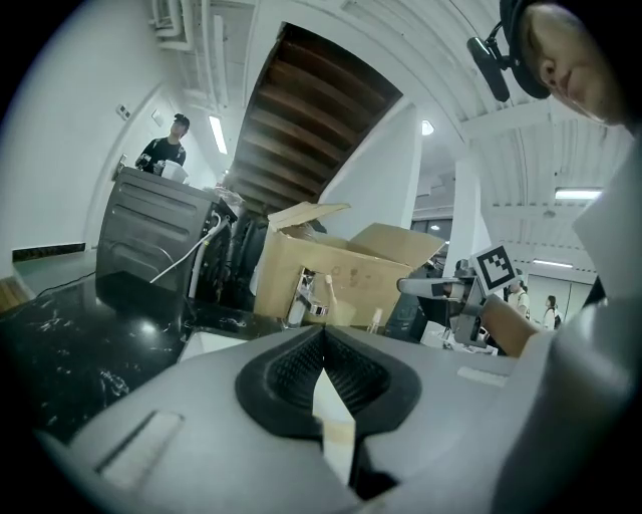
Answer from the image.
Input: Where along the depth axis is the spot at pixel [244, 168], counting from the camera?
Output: 167.1 cm.
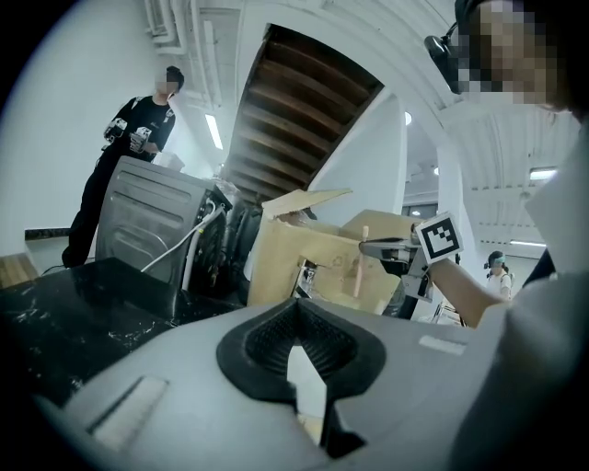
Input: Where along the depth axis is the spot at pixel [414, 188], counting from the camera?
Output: 395.3 cm.
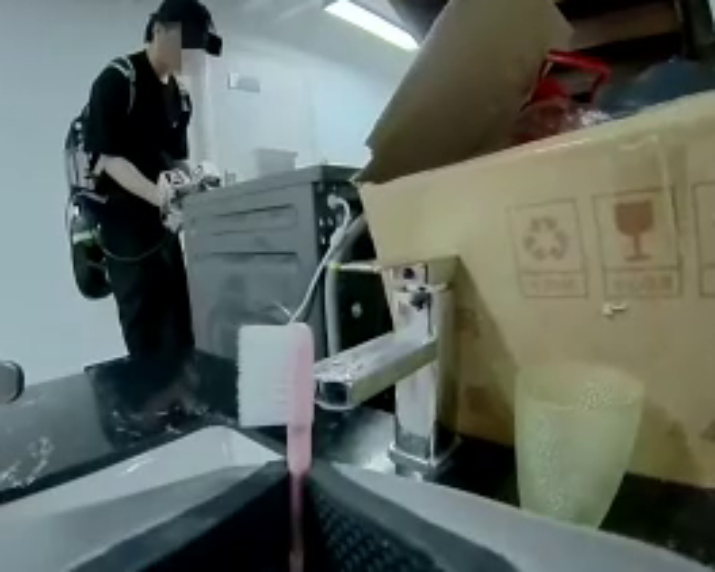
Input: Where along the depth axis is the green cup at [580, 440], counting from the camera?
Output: 21.7 cm.
